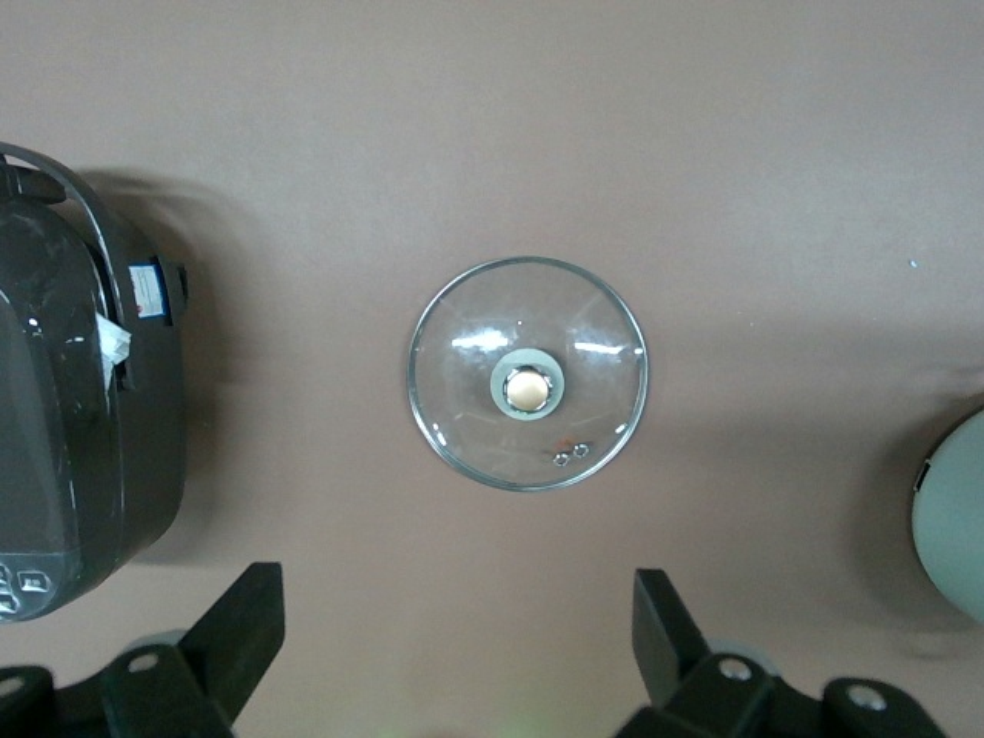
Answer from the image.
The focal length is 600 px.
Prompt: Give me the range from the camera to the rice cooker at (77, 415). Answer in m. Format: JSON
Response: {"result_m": 0.452}

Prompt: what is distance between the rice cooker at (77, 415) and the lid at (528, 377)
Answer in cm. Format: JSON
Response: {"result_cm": 36.4}

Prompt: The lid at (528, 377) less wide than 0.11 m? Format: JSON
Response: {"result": false}

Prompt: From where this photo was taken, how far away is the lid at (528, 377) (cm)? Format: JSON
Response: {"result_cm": 54.7}

